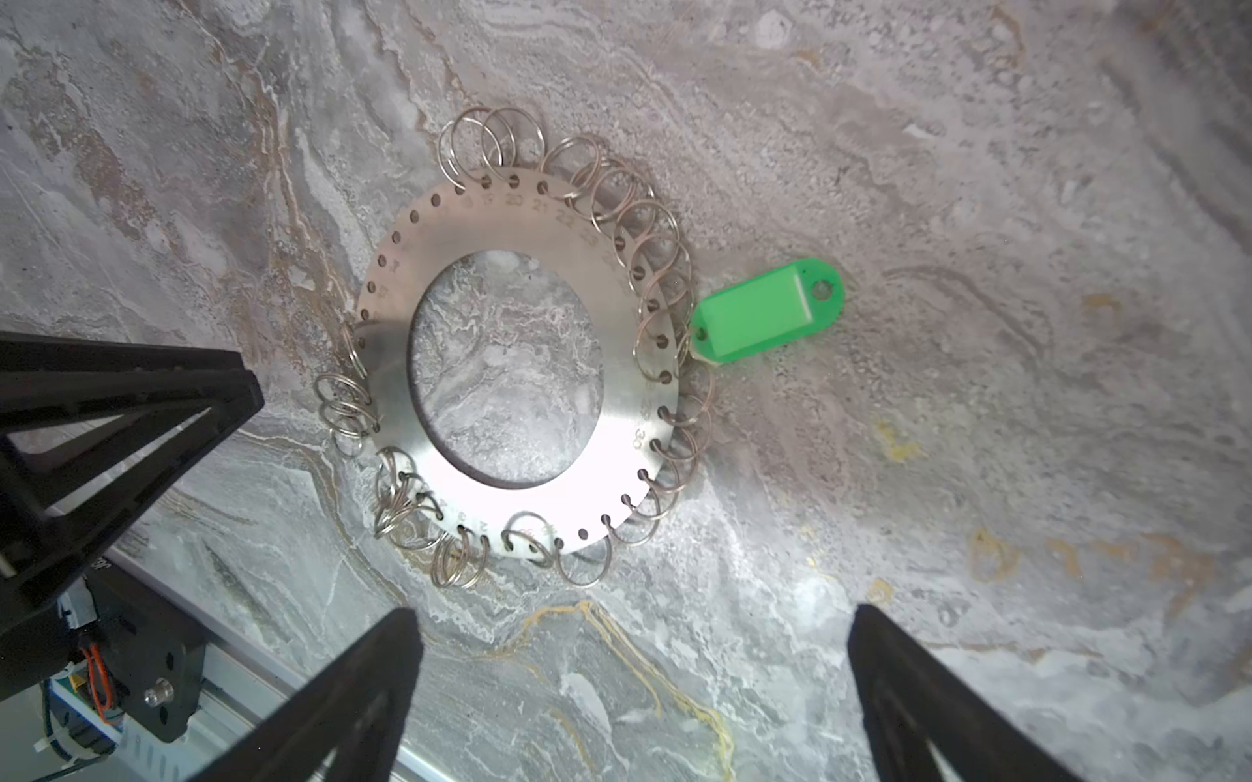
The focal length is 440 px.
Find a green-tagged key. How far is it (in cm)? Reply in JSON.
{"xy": [784, 305], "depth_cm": 14.1}
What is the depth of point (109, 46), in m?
0.209
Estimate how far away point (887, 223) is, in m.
0.133
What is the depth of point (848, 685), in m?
0.152
